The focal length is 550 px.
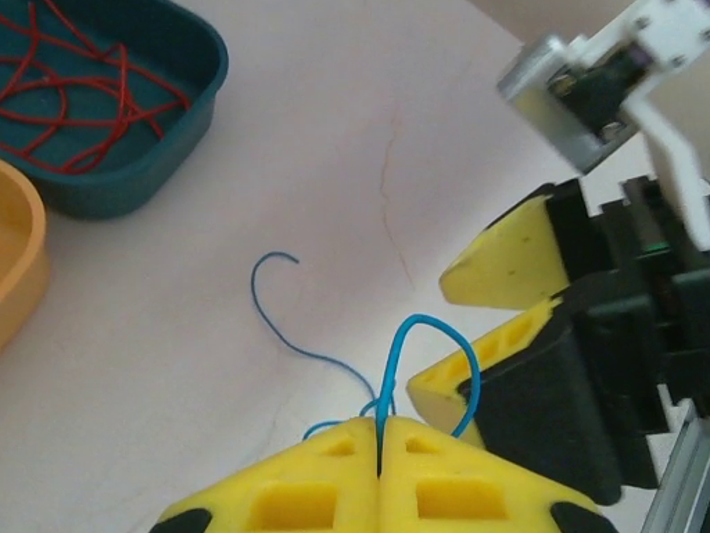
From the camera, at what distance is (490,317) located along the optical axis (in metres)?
0.402

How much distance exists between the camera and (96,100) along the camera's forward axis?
0.400 m

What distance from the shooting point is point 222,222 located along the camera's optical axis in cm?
38.4

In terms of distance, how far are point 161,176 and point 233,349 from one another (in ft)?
0.401

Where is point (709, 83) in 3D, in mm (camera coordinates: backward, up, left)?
(-536, 187, -363)

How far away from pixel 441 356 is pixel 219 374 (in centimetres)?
14.8

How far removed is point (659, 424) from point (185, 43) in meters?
0.379

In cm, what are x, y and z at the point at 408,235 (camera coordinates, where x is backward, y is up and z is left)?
(-41.7, 2.4, -4.1)

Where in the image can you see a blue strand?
[418,318]

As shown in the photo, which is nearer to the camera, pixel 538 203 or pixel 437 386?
pixel 437 386

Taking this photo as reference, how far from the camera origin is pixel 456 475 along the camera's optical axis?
0.072 m

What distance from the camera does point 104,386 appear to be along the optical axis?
32.0 cm

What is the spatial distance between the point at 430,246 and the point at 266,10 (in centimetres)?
26.8

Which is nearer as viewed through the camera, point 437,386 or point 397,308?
point 437,386

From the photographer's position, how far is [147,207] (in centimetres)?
37.6

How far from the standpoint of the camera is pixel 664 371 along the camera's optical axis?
0.148 m

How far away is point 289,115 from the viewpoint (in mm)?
441

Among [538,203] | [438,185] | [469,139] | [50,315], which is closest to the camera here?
[538,203]
